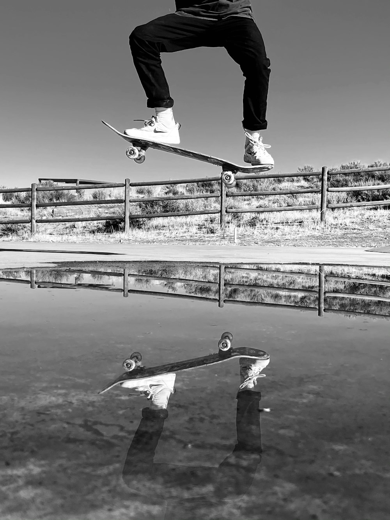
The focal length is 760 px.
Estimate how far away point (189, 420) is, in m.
1.525
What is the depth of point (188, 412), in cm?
154.2
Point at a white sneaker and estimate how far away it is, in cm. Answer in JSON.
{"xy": [156, 132], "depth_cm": 328.5}
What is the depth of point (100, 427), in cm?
150.8
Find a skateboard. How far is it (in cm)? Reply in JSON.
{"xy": [226, 165], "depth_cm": 370.3}
